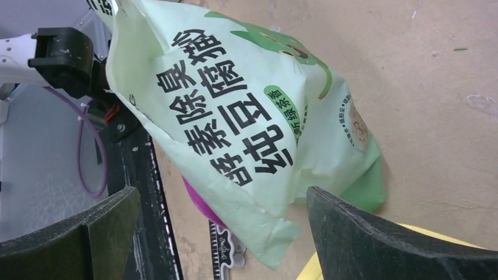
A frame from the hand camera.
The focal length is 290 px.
the pale green bag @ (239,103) side-to-side offset relative to the gripper - Right: 0.01 meters
gripper advance to level with the pale green bag - 0.06 meters
